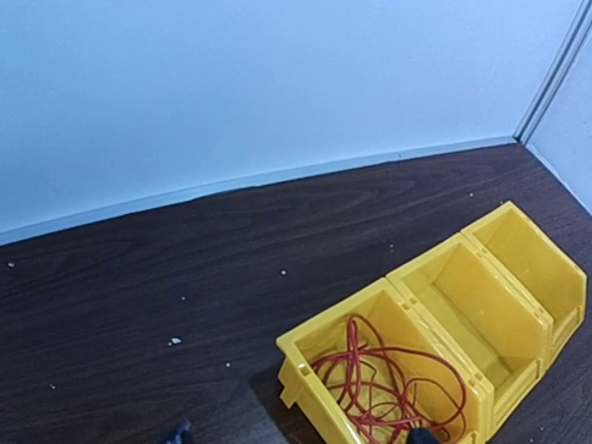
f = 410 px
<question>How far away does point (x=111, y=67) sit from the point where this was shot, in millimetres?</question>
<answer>361 millimetres</answer>
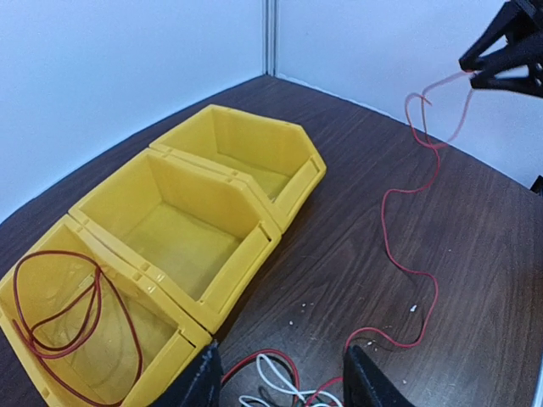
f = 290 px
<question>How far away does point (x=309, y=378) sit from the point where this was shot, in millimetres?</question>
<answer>213 millimetres</answer>
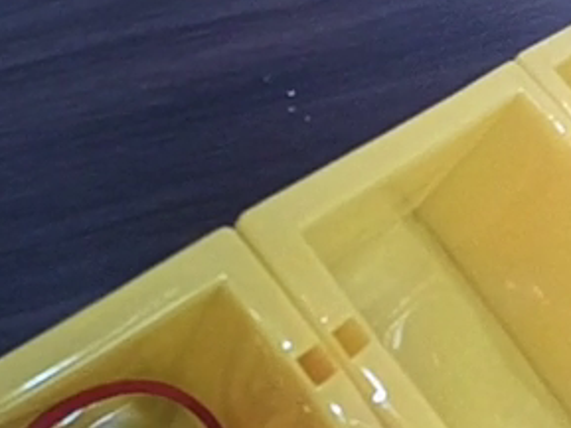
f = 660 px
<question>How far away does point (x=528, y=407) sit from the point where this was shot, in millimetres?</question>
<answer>234 millimetres</answer>
